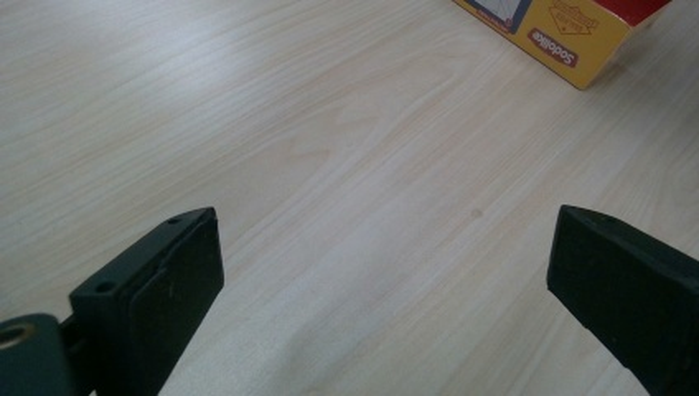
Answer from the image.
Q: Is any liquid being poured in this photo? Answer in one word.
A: No
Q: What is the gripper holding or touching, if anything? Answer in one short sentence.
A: The gripper isn't holding or touching anything.
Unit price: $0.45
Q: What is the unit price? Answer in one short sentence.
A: The unit price is $0.45.
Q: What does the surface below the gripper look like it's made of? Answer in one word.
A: Wood
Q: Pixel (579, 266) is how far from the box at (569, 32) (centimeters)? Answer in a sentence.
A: The distance separating the box at (569, 32) and pixel (579, 266) is roughly 22.6 centimeters.
